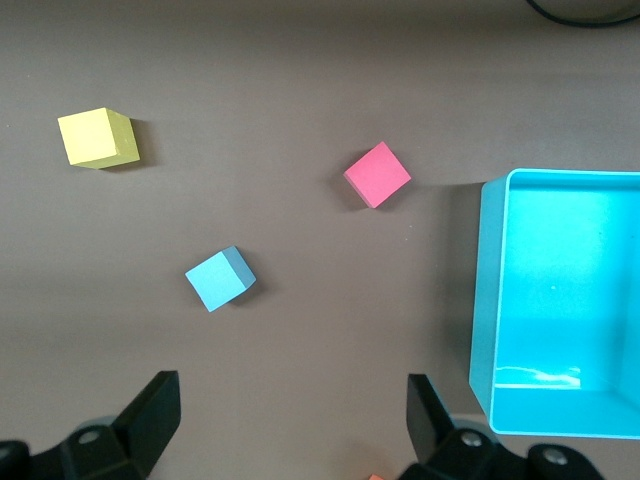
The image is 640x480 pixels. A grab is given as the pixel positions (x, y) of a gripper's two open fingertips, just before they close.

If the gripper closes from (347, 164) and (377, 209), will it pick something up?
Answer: Yes

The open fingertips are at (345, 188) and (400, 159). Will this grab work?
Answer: Yes

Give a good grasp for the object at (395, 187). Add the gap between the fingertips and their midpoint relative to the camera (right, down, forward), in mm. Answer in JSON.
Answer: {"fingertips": [[350, 196], [399, 157]], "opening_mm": 83, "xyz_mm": [70, -86, 519]}

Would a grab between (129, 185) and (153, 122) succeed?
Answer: No

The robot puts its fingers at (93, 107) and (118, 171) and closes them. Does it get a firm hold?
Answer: Yes

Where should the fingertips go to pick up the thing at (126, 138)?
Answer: [[94, 107], [108, 173]]

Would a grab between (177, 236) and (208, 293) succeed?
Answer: No

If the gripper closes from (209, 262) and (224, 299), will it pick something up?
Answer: No

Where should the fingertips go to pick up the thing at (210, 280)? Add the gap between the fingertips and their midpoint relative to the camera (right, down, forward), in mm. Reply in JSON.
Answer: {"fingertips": [[198, 299], [248, 257]], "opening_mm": 90, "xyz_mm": [-135, 51, 526]}

